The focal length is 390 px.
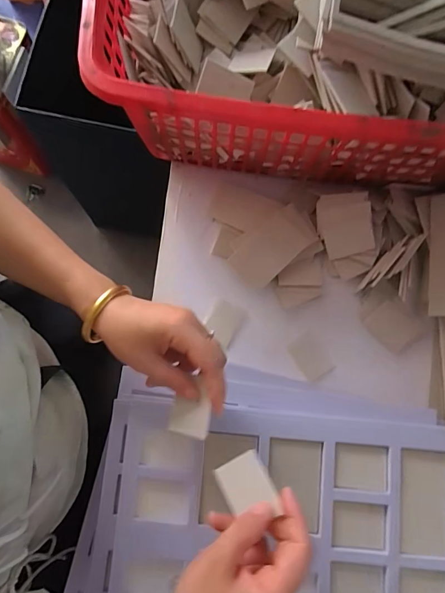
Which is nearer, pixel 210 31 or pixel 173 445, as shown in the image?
pixel 173 445

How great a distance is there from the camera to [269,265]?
48.3cm

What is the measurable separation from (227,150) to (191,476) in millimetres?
350

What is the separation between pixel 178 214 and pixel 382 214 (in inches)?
9.64

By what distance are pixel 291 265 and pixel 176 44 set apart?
265 millimetres

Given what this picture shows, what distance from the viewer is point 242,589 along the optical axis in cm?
25.0

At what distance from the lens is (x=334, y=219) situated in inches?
18.77

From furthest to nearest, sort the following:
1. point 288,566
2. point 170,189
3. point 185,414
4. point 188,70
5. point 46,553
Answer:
point 170,189 → point 188,70 → point 46,553 → point 185,414 → point 288,566

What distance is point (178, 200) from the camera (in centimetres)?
50.6

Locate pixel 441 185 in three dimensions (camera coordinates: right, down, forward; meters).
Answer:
(0.254, -0.128, 0.482)

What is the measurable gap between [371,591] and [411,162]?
431 mm

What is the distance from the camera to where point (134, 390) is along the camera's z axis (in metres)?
0.425

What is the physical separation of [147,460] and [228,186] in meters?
0.341

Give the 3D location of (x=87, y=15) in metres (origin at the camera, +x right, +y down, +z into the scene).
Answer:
(-0.123, -0.253, 0.373)

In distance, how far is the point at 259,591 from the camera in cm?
24.8

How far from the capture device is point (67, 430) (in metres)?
0.387

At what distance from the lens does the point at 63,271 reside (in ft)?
1.146

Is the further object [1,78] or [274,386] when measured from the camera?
[1,78]

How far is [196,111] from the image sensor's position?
0.357 meters

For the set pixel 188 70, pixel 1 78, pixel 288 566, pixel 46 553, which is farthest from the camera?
pixel 1 78

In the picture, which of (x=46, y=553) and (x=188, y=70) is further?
(x=188, y=70)

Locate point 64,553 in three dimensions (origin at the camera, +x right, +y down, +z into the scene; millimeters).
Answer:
(-180, 291, 415)

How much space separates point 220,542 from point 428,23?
446mm
